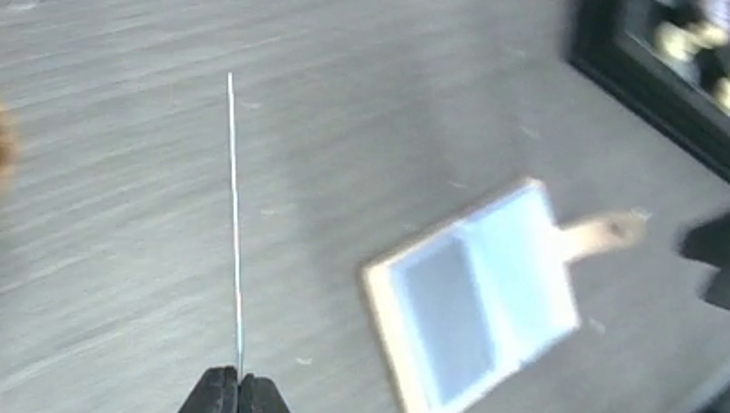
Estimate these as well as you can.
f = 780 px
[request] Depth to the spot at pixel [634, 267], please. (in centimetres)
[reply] 59.6 centimetres
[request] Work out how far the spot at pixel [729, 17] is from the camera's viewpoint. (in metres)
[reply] 0.607 metres
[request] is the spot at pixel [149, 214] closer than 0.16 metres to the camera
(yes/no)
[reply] no
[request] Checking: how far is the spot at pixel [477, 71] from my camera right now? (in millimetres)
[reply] 500 millimetres
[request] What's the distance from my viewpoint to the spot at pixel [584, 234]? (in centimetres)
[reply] 54.6 centimetres
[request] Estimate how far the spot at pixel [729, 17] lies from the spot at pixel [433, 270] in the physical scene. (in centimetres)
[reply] 31.2 centimetres
